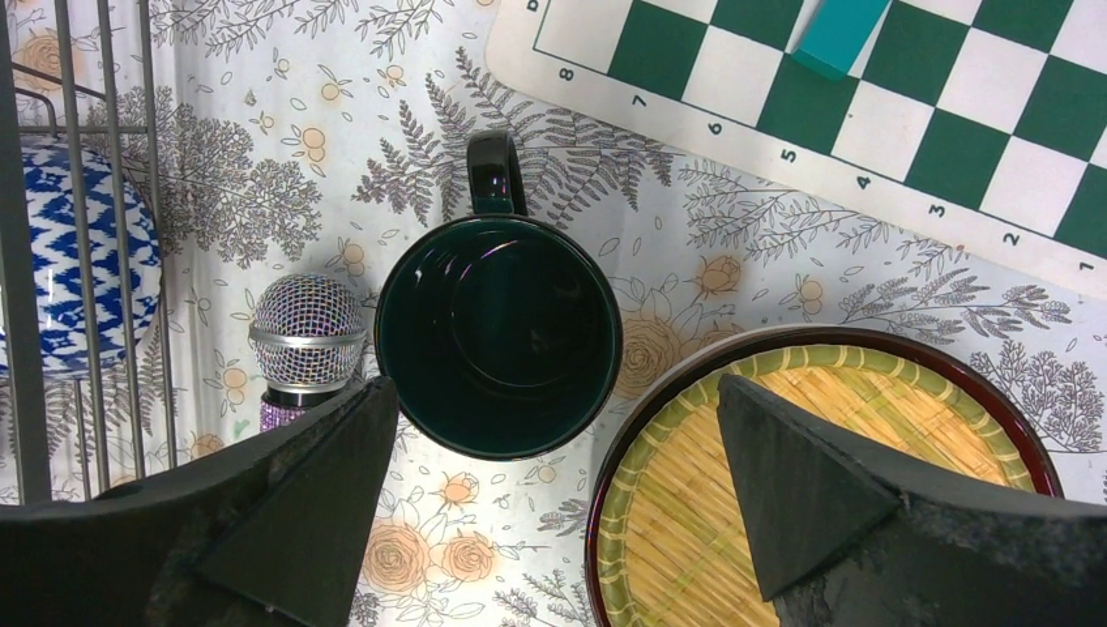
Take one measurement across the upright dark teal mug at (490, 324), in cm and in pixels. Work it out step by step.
Real span ≈ 8.9 cm
Endpoints: (428, 232), (569, 440)
Span in pixels = sqrt((569 - 428)^2 + (440 - 232)^2) = 251 px
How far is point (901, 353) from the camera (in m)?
0.225
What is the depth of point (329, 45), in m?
0.274
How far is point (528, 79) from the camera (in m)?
0.269
